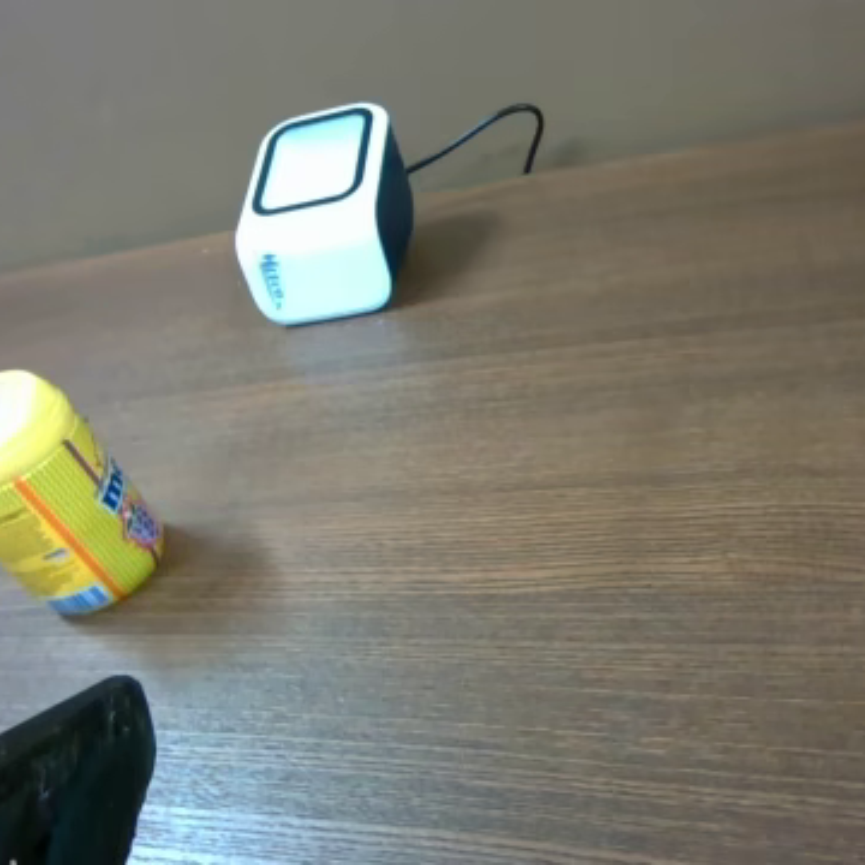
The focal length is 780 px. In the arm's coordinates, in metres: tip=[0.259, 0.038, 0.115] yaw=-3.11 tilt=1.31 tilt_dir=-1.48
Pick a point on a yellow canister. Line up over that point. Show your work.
Yellow canister: at (15, 469)
Spot straight below the gripper: below the picture
Gap right in the picture ≈ -0.201 m
Gap up in the picture ≈ 0.152 m
Picture right, in the arm's axes = (cos(yaw), sin(yaw)) = (cos(-3.11), sin(-3.11)) = (-1.000, -0.032)
Picture up, in the arm's axes = (-sin(yaw), cos(yaw)) = (0.032, -1.000)
Move = gap right × picture right + gap up × picture up = -0.201 × (-1.000, -0.032) + 0.152 × (0.032, -1.000) = (0.206, -0.146) m
New position = tip + move = (0.259, 0.038) + (0.206, -0.146) = (0.465, -0.108) m
Length of the move = √(0.206² + (-0.146)²) = 0.252 m
Already lined up (within 0.02 m)? 0.252 ≥ 0.02, so no
